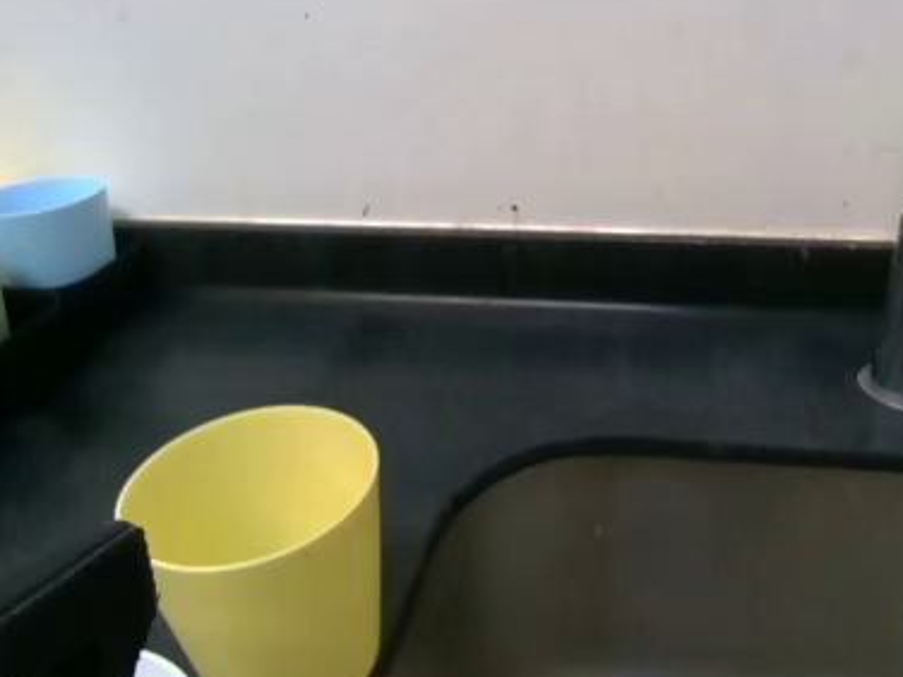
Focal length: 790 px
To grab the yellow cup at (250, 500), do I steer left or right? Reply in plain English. Left, judging by the image.
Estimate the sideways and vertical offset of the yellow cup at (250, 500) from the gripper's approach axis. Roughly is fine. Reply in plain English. It's 102 millimetres left and 118 millimetres down.
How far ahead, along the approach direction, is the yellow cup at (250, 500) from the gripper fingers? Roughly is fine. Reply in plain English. 137 millimetres ahead.
